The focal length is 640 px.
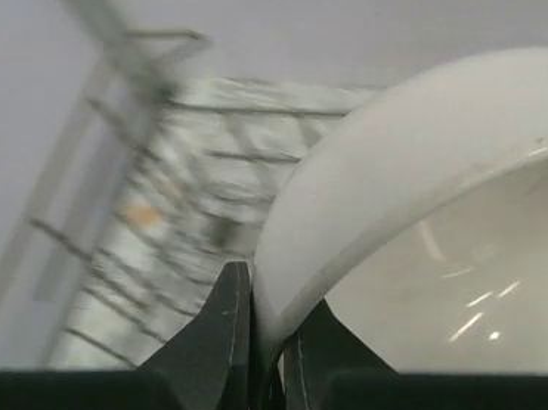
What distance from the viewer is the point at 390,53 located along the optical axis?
600 millimetres

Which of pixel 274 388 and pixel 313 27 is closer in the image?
pixel 274 388

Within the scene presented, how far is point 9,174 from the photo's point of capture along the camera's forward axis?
24.33 inches

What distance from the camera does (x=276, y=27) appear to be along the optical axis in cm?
61.8

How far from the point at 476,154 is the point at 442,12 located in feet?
1.604

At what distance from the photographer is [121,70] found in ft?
2.417

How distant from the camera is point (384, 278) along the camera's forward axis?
166mm

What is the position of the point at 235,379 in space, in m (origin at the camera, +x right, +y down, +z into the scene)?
(-0.005, 0.022, 0.080)

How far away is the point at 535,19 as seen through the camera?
512mm

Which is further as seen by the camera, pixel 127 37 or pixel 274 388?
pixel 127 37

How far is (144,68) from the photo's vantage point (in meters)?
0.745

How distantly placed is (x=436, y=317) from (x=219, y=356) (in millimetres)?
99

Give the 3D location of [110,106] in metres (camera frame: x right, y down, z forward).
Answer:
(-0.190, -0.114, 0.736)

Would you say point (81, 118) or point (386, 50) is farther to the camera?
point (81, 118)

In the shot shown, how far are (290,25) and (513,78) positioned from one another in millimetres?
532

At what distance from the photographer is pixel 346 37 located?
1.968 ft

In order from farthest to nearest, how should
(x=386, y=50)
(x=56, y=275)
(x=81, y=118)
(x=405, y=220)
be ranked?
(x=81, y=118)
(x=56, y=275)
(x=386, y=50)
(x=405, y=220)

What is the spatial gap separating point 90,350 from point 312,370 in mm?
551

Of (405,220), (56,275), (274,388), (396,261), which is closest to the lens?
(405,220)

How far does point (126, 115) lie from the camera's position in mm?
752

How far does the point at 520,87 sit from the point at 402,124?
0.019 meters

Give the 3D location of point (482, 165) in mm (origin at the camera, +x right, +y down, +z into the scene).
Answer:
(28, -5, 85)
